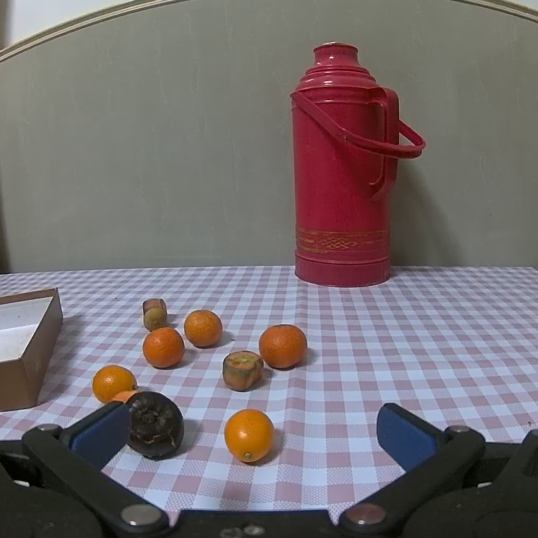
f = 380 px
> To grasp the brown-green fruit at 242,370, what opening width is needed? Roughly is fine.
approximately 3 cm
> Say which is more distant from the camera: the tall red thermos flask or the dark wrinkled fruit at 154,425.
the tall red thermos flask
